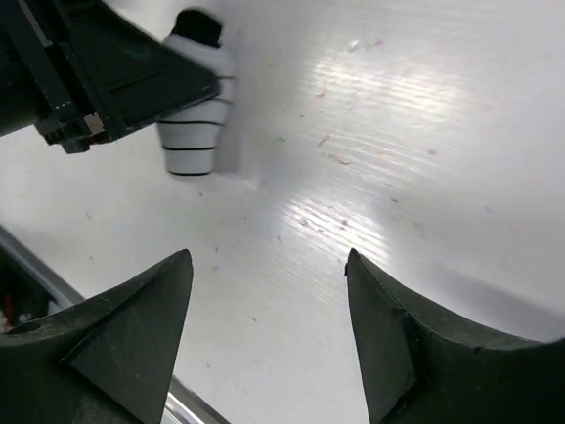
Operator: Along the viewing direction, how far away is the spot at (198, 52) (mm)?
Robot: roughly 237 millimetres
Operator: If you measured from the camera, would the spot at (532, 147) or the spot at (378, 180) be closer?
Robot: the spot at (532, 147)
Operator: What's the camera's distance to the spot at (109, 225) (mm)?
Robot: roughly 357 millimetres
